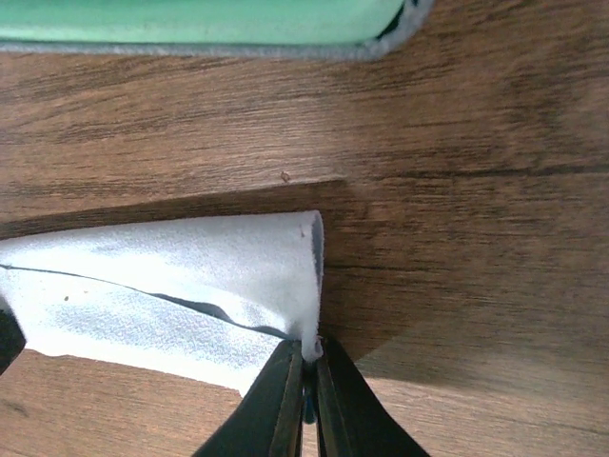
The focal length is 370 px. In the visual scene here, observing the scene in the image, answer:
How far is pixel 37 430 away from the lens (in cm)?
18.9

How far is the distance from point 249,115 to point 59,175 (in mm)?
59

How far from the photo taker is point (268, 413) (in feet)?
0.196

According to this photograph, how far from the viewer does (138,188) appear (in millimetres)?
90

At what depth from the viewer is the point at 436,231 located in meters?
0.071

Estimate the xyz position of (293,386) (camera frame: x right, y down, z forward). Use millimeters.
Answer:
(-2, 30, 72)

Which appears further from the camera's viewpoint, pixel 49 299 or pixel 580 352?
pixel 49 299

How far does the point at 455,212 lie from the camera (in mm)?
68

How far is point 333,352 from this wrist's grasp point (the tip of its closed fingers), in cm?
1.5

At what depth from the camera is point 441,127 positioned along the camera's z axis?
0.062 metres

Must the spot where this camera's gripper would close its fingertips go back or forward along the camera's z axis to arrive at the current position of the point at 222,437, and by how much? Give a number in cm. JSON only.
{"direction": "back", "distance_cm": 4.2}

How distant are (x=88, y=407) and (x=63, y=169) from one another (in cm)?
11.4

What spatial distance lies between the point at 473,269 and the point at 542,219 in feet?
0.050

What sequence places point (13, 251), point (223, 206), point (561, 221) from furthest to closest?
point (13, 251) > point (223, 206) > point (561, 221)

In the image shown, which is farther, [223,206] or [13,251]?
[13,251]

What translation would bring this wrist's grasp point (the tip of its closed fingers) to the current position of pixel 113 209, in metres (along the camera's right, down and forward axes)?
(-0.051, -0.039, 0.001)

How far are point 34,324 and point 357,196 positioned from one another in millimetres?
112

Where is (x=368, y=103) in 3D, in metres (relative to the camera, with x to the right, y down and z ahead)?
(0.011, -0.022, 0.064)

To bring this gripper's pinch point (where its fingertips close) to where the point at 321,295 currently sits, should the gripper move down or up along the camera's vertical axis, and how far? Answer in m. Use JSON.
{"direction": "up", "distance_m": 0.019}

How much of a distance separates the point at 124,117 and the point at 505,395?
10.6 centimetres

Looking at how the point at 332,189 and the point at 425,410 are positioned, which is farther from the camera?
the point at 425,410

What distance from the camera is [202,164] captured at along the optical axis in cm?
8.1

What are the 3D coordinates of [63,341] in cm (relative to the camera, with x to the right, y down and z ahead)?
(-7.8, 3.7, 12.0)

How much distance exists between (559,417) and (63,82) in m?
0.134

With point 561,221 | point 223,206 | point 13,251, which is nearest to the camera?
point 561,221

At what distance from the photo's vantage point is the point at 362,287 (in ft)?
0.270

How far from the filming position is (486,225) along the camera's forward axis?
2.65 inches
